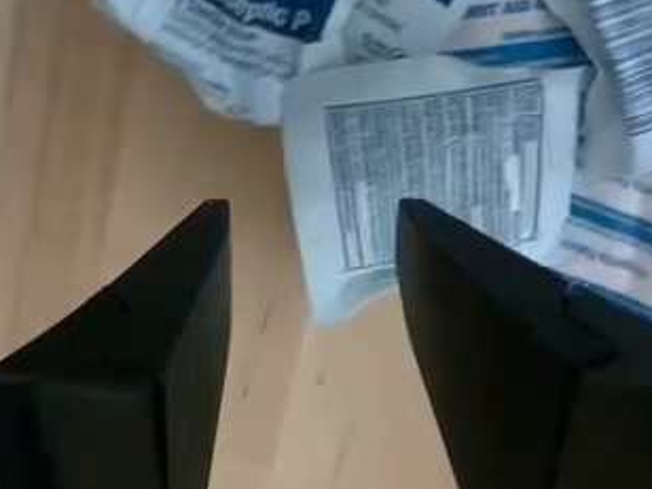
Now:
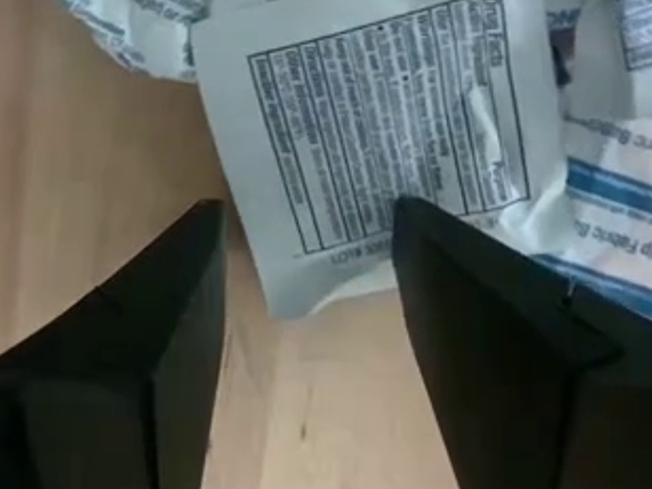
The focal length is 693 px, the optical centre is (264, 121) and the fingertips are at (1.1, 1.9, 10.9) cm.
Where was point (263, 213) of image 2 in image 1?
[318, 237]
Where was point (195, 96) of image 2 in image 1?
[277, 136]
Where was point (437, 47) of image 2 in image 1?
[484, 121]
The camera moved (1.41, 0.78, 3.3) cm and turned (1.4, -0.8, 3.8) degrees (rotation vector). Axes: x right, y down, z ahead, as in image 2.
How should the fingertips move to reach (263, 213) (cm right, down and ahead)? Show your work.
Match in image 1: (318, 237)
Lens distortion: small
Without the rotation = (318, 237) rotated by (-1.4, 0.8, -3.8) degrees = (336, 250)
Disparity in x = 336 - 263 = 73 px
Pixels from centre = 336 - 264 = 72 px
Depth = (focal length * move right - pixels from centre * move ahead) / disparity = (693 * 1.41 - 72 * 3.3) / 73 = (977.13 - 237.6) / 73 = 739.53 / 73 = 10.1 cm
Right of the camera = (x - centre x) * depth / focal length = (263 - 264) * 10.1 / 693 = 0.0 cm
Down from the camera = (y - centre y) * depth / focal length = (213 - 121) * 10.1 / 693 = 1.3 cm
From the fingertips = (right, down, depth) - fingertips = (0.0, 1.3, 10.1) - (1.1, 1.9, 10.9) = (-1.1, -0.6, -0.8) cm
Between the fingers? yes
